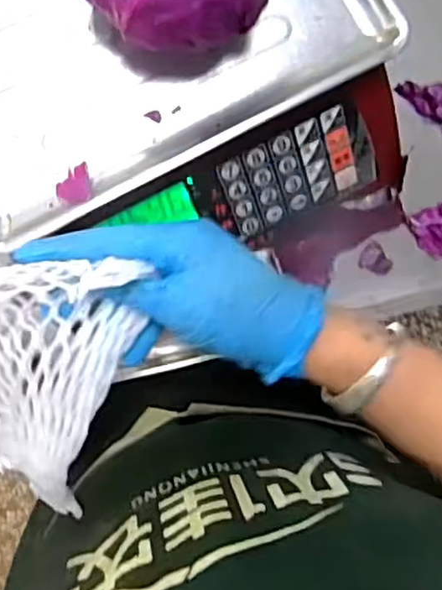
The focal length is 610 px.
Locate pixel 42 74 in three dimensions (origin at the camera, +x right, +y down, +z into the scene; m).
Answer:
(-0.128, -0.159, 0.407)

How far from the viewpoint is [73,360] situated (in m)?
0.344

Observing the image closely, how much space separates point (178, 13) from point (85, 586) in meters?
0.309

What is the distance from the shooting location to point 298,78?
426 mm

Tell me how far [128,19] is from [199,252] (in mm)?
148

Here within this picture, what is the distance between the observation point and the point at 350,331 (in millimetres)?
336

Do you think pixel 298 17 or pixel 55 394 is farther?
pixel 298 17

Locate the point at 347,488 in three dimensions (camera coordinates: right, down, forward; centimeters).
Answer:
(5.8, 8.9, 34.3)

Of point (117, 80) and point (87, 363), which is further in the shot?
point (117, 80)

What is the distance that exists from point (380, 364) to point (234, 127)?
183 mm

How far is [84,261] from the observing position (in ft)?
1.047

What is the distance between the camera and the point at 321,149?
1.586 feet

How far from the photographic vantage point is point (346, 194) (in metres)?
0.533

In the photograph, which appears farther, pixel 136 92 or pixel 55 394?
pixel 136 92

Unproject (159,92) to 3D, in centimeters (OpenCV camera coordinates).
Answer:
(-4.2, -14.4, 41.5)

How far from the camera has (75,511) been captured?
397 millimetres

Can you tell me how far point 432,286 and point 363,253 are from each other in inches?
2.34

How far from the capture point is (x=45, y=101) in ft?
1.339

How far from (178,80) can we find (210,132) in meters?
0.044

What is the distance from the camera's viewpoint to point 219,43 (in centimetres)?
35.8

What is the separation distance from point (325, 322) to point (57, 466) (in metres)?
0.166
